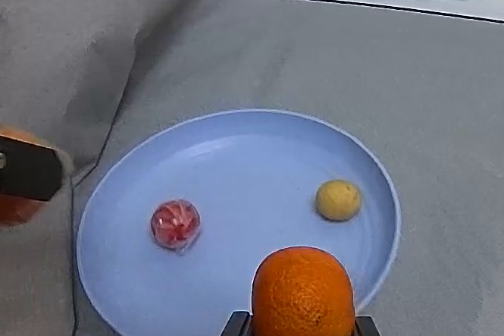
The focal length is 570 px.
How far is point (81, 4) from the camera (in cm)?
37.5
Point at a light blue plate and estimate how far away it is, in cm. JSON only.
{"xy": [252, 168], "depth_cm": 39.5}
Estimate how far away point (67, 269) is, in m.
0.336
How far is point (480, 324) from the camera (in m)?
0.308
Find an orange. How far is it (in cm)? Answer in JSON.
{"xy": [302, 298], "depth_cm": 12.8}
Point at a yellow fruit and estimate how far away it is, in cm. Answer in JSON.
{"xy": [339, 199], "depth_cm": 35.2}
